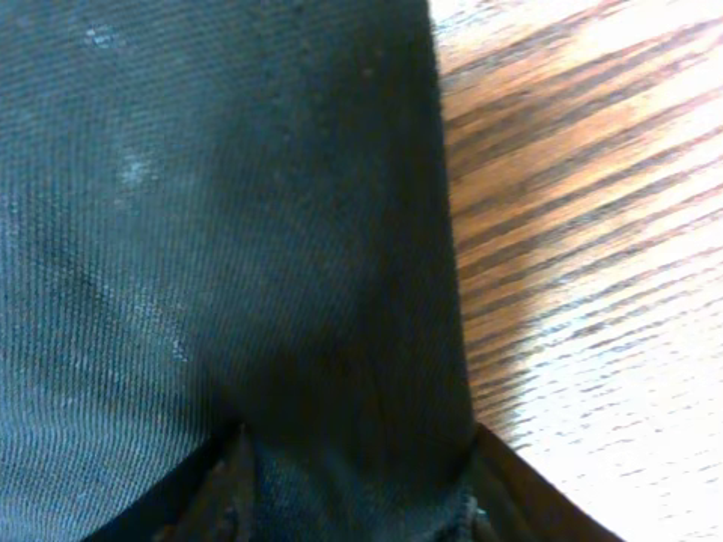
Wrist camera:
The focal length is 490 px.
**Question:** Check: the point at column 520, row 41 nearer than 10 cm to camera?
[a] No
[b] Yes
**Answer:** [b]

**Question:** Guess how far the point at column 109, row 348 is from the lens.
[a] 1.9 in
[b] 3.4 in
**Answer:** [b]

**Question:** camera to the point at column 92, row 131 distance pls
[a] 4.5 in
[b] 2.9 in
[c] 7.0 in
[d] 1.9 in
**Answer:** [b]

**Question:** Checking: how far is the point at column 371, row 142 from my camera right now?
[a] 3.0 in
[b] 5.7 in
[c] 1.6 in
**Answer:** [a]

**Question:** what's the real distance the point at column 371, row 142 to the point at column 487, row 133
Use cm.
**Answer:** 1.8 cm

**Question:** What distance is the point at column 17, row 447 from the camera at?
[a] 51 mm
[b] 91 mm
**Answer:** [b]

